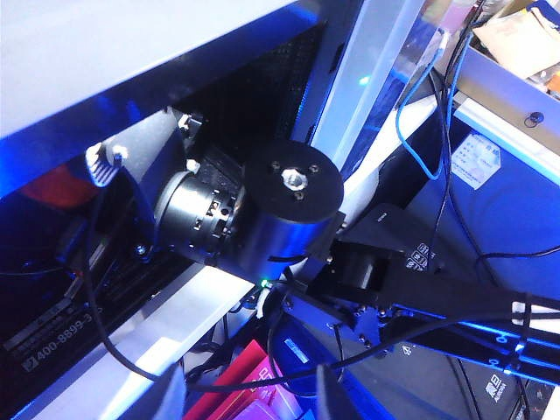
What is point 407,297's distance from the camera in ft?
0.870

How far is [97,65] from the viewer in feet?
0.436

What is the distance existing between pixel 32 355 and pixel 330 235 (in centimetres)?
21.5

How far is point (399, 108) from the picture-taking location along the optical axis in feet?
1.731

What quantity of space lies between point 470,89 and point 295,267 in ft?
1.670

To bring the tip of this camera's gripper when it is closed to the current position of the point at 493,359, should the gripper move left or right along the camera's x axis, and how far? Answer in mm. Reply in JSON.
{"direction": "right", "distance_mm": 135}

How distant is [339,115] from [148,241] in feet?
0.590

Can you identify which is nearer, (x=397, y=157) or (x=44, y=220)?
(x=44, y=220)

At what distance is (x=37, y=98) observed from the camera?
0.120 meters

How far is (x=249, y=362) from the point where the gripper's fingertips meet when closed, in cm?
47.5

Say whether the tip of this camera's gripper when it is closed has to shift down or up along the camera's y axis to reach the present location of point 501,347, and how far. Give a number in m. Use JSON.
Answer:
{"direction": "down", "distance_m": 0.046}

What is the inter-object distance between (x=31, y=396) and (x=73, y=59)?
233mm

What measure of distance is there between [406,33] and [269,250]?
0.565 feet

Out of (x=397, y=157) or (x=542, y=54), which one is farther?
(x=397, y=157)

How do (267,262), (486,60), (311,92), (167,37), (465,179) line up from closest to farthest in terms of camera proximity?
(167,37) → (267,262) → (311,92) → (486,60) → (465,179)

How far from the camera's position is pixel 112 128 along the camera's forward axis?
0.146 m

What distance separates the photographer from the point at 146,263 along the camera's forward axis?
12.62 inches

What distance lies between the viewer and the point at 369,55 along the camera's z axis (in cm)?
28.2

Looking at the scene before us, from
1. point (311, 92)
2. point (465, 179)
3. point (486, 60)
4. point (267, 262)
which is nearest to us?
point (267, 262)

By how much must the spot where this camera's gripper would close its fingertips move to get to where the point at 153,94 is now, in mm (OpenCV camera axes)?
(-42, -82, 57)

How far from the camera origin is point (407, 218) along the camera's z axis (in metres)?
0.790

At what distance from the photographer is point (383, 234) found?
0.756 m

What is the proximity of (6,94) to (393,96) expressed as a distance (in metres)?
0.302

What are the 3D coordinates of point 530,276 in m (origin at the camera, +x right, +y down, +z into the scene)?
(0.426, 0.114, 0.700)

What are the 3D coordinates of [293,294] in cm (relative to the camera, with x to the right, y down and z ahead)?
(0.4, 5.6, 26.5)

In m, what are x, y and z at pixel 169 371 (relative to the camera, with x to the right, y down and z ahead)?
(-0.027, 0.036, 0.091)

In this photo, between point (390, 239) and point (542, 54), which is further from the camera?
point (390, 239)
